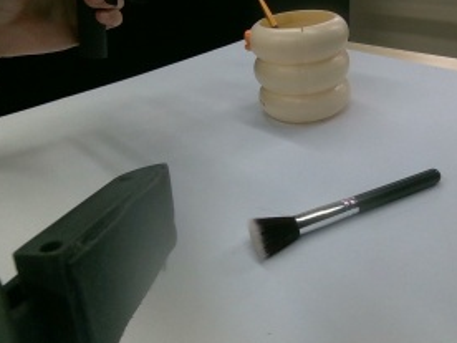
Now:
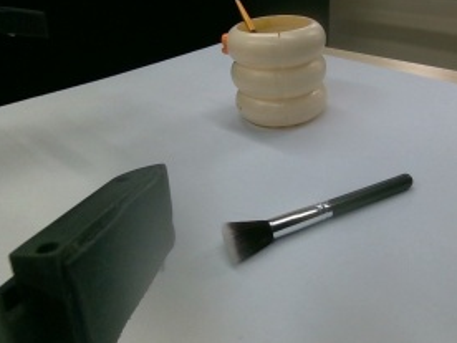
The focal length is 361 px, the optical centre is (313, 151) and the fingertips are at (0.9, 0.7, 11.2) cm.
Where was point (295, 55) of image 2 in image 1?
[318, 50]
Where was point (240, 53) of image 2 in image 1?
[263, 49]
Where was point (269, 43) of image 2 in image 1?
[292, 39]
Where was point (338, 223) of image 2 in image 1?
[364, 220]
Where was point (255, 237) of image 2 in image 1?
[281, 234]
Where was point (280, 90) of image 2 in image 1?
[304, 85]
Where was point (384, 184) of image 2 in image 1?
[412, 179]
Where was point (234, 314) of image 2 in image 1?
[261, 309]
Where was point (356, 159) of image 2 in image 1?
[382, 154]
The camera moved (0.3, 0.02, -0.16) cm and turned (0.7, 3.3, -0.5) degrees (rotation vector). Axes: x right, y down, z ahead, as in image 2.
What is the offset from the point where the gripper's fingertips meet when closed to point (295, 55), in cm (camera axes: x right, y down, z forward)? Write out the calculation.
Same point in image 1: (318, 50)
Lens distortion: small
Corrected for the turn = (318, 50) rotated by (-0.7, -3.3, 0.5) degrees = (298, 55)
Shift in x = 298 - 295 = 3 px, too small to triangulate
Depth ≈ 34.3 cm
Right of the camera = (x - centre x) * depth / focal length = (295 - 313) * 34.3 / 361 = -1.7 cm
Down from the camera = (y - centre y) * depth / focal length = (55 - 151) * 34.3 / 361 = -9.1 cm
From the fingertips = (right, down, depth) - fingertips = (-1.7, -9.1, 34.3) - (0.9, 0.7, 11.2) = (-2.6, -9.8, 23.1) cm
Between the fingers? no
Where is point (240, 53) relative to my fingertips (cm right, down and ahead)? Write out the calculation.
Same point in image 1: (263, 49)
Lens distortion: small
Corrected for the turn = (263, 49) rotated by (-0.7, -3.3, 0.5) degrees = (243, 52)
Shift in x = 243 - 240 = 3 px, too small to triangulate
Depth ≈ 34.5 cm
Right of the camera = (x - centre x) * depth / focal length = (240 - 313) * 34.5 / 361 = -7.0 cm
Down from the camera = (y - centre y) * depth / focal length = (53 - 151) * 34.5 / 361 = -9.4 cm
From the fingertips = (right, down, depth) - fingertips = (-7.0, -9.4, 34.5) - (0.9, 0.7, 11.2) = (-7.9, -10.1, 23.3) cm
Between the fingers? no
